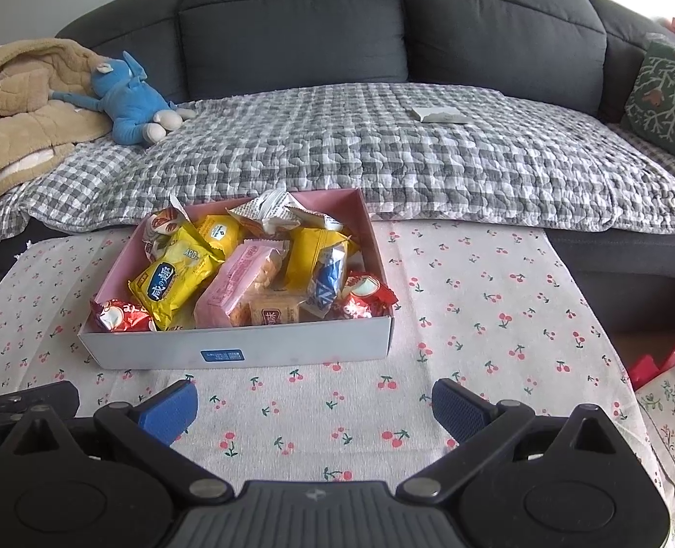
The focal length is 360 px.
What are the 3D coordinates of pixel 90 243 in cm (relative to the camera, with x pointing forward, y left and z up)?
(43.5, 35.4, 5.0)

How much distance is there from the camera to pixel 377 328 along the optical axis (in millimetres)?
250

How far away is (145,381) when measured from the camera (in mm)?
262

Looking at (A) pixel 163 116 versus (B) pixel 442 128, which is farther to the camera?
(A) pixel 163 116

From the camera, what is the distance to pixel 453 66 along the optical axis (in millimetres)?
750

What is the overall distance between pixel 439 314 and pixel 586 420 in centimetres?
23.8

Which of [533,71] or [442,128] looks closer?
[442,128]

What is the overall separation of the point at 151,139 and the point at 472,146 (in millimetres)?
572

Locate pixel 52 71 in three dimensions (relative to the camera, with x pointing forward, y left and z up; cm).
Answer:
(65.2, 77.1, 58.9)

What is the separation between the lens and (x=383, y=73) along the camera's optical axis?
785 millimetres

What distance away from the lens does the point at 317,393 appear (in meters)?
0.252

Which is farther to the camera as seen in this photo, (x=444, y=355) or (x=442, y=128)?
(x=442, y=128)

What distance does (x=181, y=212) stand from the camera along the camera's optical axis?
336 millimetres

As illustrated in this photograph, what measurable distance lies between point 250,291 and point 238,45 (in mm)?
766

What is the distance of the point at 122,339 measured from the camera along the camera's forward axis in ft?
0.796

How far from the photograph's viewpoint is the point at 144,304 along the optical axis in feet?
0.926

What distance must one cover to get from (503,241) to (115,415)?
40.9cm
